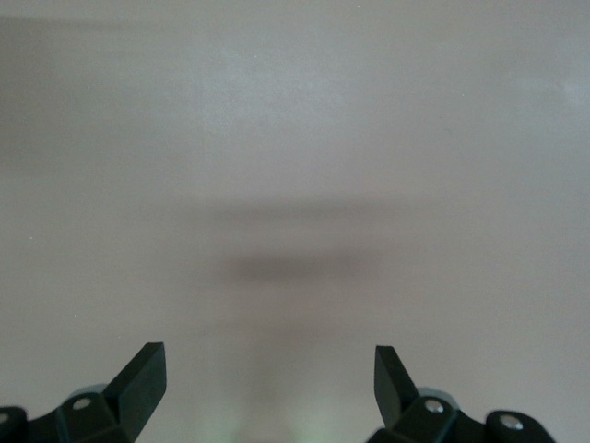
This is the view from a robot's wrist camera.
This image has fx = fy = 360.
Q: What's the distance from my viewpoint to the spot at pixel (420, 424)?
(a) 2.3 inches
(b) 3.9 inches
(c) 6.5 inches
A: b
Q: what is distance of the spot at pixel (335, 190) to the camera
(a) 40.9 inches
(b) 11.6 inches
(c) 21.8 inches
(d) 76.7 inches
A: c
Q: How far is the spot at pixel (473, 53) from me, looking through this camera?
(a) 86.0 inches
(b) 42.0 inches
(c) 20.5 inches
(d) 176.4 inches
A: c
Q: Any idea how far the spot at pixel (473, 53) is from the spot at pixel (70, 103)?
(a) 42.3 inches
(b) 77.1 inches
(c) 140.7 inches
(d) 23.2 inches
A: d
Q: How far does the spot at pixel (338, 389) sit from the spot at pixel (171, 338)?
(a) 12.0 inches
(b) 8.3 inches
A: a
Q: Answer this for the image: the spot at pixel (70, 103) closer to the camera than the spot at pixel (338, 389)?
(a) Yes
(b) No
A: a
